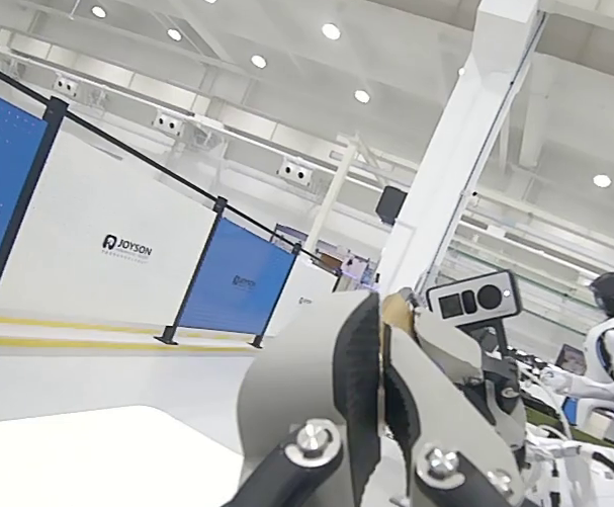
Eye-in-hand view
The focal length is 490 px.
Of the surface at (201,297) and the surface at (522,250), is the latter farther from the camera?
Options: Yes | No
Yes
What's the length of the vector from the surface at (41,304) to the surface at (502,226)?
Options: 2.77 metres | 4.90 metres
4.90 metres
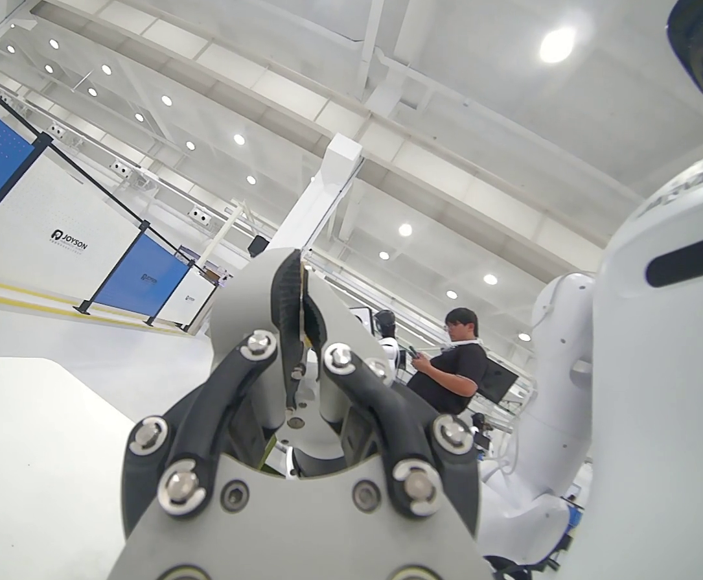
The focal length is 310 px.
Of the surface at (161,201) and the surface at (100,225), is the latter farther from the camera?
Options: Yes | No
No
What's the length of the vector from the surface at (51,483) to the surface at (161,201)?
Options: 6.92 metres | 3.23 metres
6.92 metres
